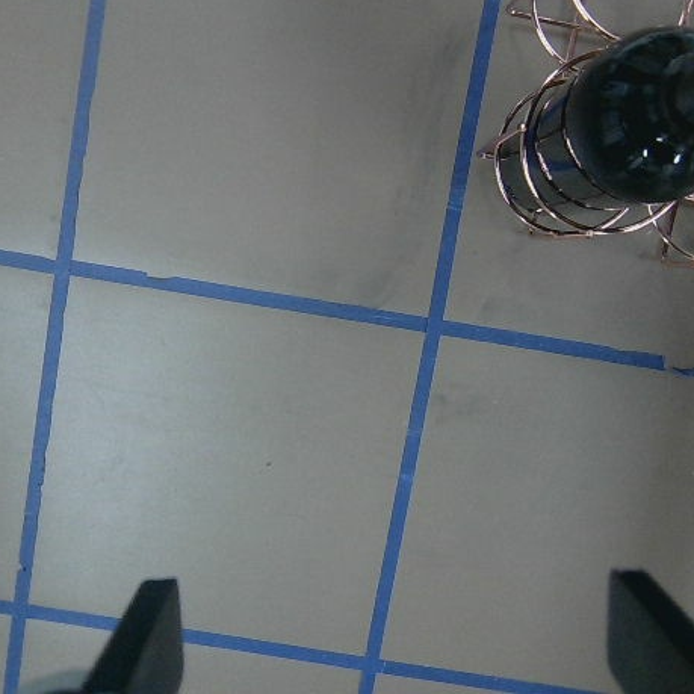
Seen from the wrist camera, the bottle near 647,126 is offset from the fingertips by 10.9 centimeters to the right.
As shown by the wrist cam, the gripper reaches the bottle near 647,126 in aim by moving up.
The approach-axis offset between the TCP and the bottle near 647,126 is 12.4 centimeters.
